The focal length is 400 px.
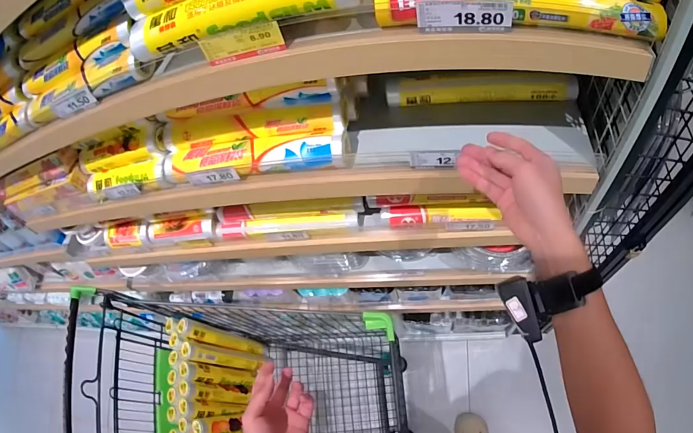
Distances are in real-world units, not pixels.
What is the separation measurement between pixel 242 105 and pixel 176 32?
0.678ft

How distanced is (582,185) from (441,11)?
336mm

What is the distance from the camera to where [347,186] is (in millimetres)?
705

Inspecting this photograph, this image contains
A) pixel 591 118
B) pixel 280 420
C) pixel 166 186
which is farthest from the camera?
pixel 166 186

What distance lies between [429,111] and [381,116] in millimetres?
77

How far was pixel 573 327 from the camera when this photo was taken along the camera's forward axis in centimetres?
32.3

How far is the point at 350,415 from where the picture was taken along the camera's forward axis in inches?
39.00

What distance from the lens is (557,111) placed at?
1.836ft

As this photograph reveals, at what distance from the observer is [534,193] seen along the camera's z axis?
0.37 m

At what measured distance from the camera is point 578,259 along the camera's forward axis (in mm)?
338

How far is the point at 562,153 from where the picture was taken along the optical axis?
523 mm

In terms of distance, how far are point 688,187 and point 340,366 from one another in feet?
3.18

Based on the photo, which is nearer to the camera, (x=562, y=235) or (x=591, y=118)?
(x=562, y=235)

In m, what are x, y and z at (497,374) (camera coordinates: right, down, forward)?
(0.570, 0.599, 1.343)

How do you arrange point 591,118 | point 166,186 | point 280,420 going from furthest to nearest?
point 166,186
point 591,118
point 280,420

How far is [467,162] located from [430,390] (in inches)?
47.96

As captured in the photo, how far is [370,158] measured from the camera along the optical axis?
0.56 meters

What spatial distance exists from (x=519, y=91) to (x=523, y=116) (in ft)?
0.14

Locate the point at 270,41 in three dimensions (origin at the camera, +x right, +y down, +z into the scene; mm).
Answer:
(-83, -182, 378)

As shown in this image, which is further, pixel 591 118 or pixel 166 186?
pixel 166 186

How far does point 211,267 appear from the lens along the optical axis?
1043 millimetres

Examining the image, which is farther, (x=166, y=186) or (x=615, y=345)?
(x=166, y=186)

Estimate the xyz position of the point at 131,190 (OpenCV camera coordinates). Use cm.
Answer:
(-39.2, -5.9, 64.4)
